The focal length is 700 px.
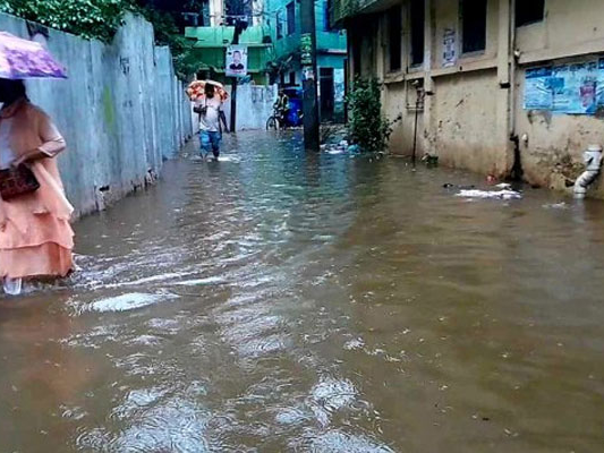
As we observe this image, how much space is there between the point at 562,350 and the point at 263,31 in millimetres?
36926

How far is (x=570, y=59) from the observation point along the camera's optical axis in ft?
28.0

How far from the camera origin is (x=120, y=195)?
29.5ft

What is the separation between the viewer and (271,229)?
707 centimetres

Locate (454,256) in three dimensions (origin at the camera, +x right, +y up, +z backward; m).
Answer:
(1.22, -0.24, -5.62)

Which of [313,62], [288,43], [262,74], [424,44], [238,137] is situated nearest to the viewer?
[424,44]

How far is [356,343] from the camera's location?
372 cm

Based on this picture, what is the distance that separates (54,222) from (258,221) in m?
3.09

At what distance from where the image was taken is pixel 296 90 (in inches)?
1291

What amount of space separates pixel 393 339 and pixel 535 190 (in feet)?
19.4

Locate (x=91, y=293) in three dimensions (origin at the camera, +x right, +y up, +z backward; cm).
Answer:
(-143, -46, -472)

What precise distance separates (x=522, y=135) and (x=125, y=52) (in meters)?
5.62

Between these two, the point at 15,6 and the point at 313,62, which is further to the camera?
the point at 313,62

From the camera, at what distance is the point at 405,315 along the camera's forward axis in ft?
13.7

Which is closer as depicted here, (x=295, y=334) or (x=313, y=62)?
(x=295, y=334)

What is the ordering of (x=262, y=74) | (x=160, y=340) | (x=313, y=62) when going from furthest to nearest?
(x=262, y=74), (x=313, y=62), (x=160, y=340)

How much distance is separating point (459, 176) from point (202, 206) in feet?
14.4

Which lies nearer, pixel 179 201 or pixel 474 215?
pixel 474 215

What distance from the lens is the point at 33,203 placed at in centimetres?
463

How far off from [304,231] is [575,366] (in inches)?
150

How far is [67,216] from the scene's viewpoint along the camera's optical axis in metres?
4.83

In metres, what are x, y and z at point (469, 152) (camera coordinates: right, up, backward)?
(2.78, 1.23, -11.71)

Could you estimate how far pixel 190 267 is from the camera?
17.9ft
